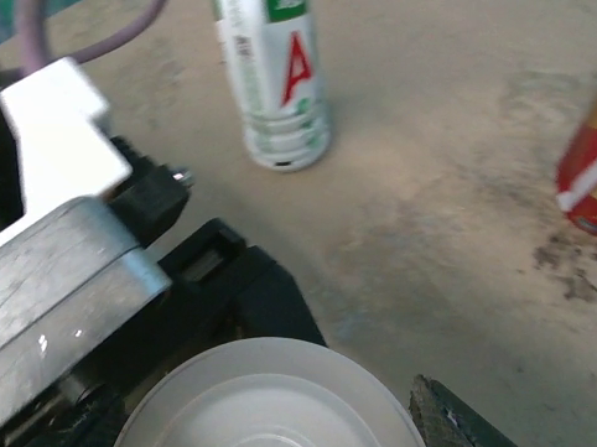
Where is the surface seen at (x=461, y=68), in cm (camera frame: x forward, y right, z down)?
(43.4, 14.0, -13.3)

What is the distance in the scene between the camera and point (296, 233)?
1.148ft

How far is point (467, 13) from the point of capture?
47.9cm

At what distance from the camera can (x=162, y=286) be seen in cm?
8.3

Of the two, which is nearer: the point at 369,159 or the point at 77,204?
the point at 77,204

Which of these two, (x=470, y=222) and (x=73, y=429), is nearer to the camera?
(x=73, y=429)

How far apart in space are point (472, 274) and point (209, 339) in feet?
0.727

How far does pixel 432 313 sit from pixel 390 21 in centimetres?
31.1

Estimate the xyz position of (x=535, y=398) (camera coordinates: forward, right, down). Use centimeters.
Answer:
(26.9, 12.9, 9.5)

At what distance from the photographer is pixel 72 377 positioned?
0.078m

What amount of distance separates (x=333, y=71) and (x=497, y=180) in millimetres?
179

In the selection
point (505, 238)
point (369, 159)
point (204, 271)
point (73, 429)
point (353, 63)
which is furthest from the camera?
point (353, 63)

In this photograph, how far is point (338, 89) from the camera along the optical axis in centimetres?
43.5

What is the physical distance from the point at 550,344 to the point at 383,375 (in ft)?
0.318

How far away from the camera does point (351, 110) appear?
419 millimetres

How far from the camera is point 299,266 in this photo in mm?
333

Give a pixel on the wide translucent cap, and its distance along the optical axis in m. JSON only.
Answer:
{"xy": [269, 442], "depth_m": 0.079}

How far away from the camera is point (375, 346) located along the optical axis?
0.295m
